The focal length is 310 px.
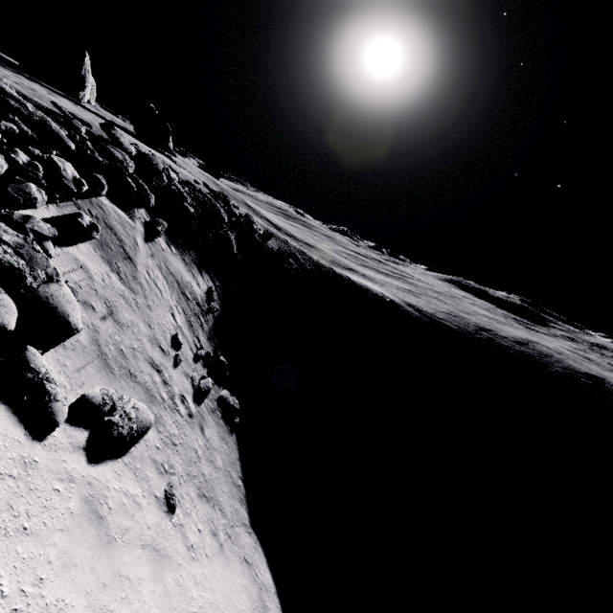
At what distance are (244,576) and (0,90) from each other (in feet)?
62.7

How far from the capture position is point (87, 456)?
24.4ft

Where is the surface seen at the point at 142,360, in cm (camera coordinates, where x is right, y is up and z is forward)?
(-578, -190, 1079)

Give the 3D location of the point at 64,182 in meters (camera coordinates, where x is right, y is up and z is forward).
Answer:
(-8.53, 4.37, 10.80)

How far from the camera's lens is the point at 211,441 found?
1280 centimetres

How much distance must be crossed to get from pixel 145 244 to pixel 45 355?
305 inches

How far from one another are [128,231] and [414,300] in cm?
6247

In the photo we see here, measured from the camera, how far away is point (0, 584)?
4.87 meters

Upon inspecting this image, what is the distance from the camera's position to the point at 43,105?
1501cm

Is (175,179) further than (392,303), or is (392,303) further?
(392,303)

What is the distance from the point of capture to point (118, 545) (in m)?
7.08

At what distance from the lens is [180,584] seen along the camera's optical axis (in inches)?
322

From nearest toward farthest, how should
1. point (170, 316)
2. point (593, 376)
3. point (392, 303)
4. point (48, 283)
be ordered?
point (48, 283) → point (170, 316) → point (392, 303) → point (593, 376)

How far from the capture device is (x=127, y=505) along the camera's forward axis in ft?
25.7

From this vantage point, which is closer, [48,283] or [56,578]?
[56,578]

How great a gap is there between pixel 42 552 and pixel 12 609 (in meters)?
0.82

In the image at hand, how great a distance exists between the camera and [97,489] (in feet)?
23.7

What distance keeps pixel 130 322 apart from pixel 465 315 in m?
77.5

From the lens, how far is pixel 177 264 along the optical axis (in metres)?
16.3

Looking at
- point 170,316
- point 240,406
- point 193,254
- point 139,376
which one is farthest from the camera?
point 193,254

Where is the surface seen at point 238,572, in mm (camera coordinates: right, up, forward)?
(-2386, -9261, 10680)

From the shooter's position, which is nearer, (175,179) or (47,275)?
(47,275)

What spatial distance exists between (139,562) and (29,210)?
10.4 m
